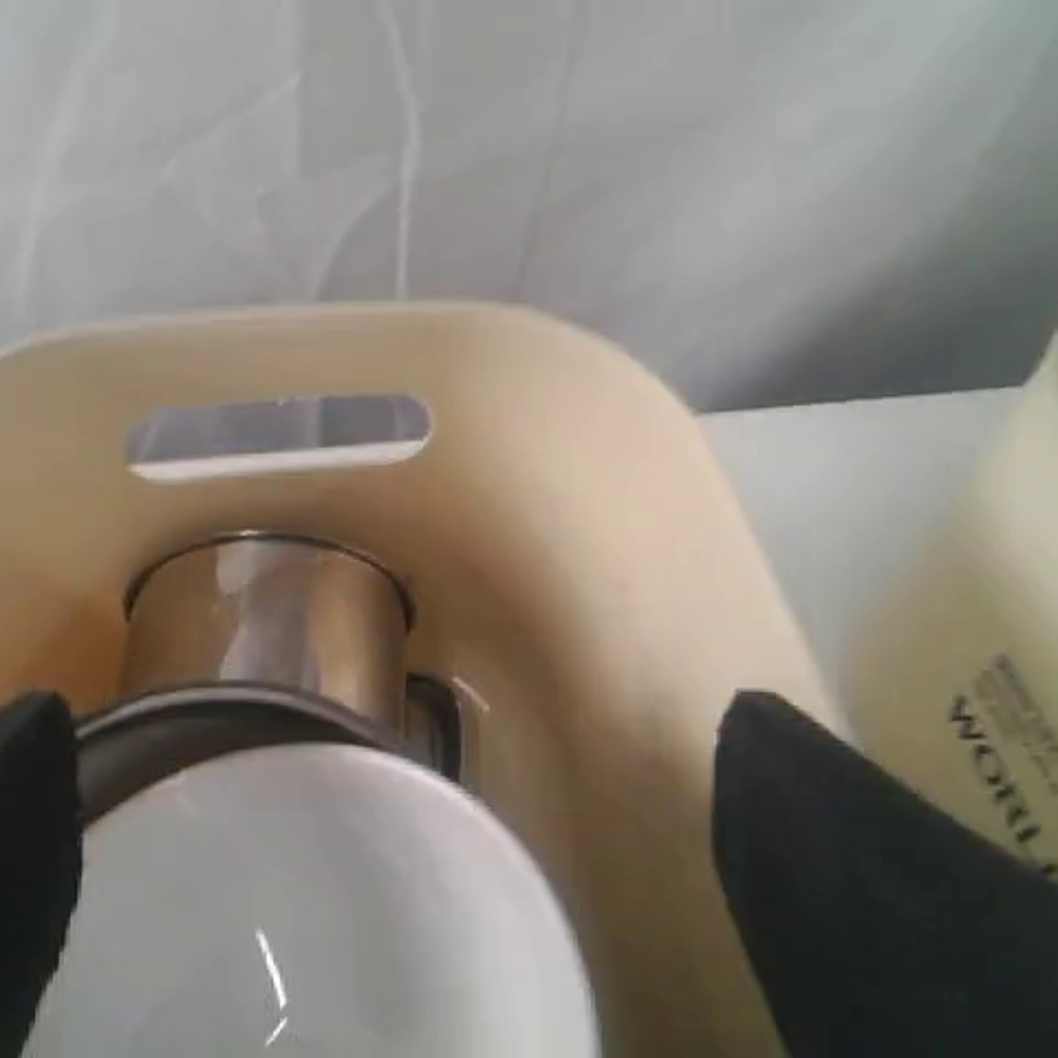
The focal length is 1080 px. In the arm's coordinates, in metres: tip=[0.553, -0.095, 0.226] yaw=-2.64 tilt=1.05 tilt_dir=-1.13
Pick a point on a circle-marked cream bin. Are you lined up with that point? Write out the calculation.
Circle-marked cream bin: pixel (973, 662)
Where the gripper would land, going straight down: (330, 1006)
Error right in the picture ≈ 0.168 m
Error up in the picture ≈ 0.095 m
Picture right, in the arm's axes = (cos(yaw), sin(yaw)) = (cos(-2.64), sin(-2.64)) = (-0.877, -0.481)
Picture up, in the arm's axes = (-sin(yaw), cos(yaw)) = (0.481, -0.877)
Move = error right · picture right + error up · picture up = 0.168 · (-0.877, -0.481) + 0.095 · (0.481, -0.877) = (-0.102, -0.164) m
New position = tip + move = (0.553, -0.095) + (-0.102, -0.164) = (0.451, -0.259) m
Distance to move = √((-0.102)² + (-0.164)²) = 0.193 m
Lined up (within 0.02 m)? 0.193 ≥ 0.02, so no
